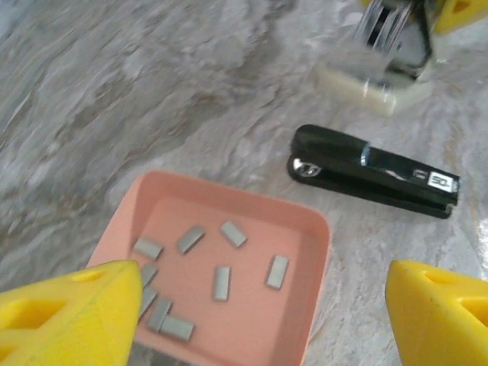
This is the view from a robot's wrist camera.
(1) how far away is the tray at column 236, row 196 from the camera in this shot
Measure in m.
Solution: Somewhere near 0.314 m.
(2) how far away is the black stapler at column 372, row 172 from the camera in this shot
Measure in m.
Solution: Somewhere near 0.298 m.
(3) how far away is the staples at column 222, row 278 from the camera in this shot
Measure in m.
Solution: Somewhere near 0.304 m.
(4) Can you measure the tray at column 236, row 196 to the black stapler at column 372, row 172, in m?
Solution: Roughly 0.117 m.
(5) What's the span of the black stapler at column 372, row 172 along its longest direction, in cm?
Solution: That's around 14.3 cm.
